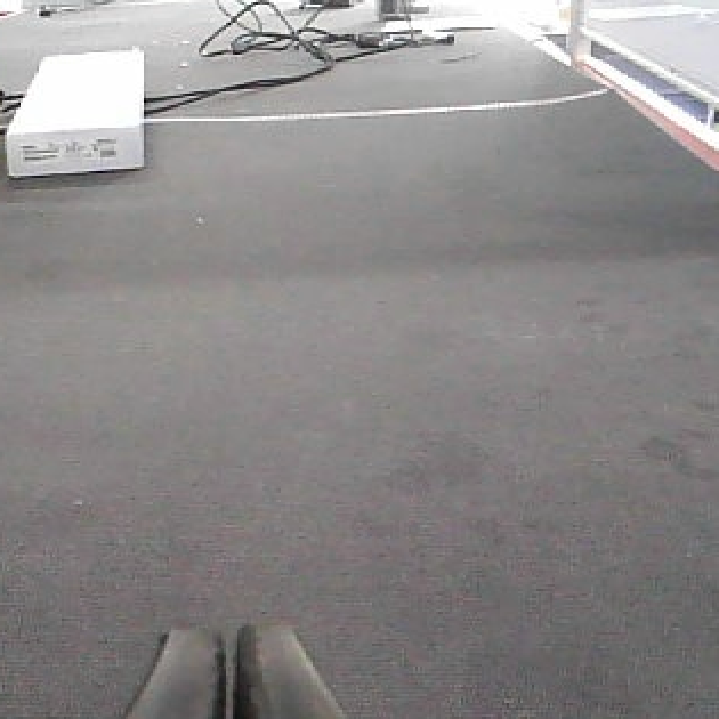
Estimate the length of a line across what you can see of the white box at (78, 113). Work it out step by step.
True size ≈ 14.0 cm
Endpoints: (15, 117), (143, 109)
Size in the image = √((143 - 15)² + (117 - 109)²) = 128 px
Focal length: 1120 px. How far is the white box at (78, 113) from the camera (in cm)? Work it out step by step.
Distance = focal length × true size / size in the image = 1120 × 14.0 / 128 = 122.5 cm
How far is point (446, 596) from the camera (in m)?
0.445
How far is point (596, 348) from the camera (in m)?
0.666
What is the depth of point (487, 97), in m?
1.456
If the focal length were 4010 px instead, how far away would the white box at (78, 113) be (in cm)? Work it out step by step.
Distance = focal length × true size / size in the image = 4010 × 14.0 / 128 = 438.6 cm
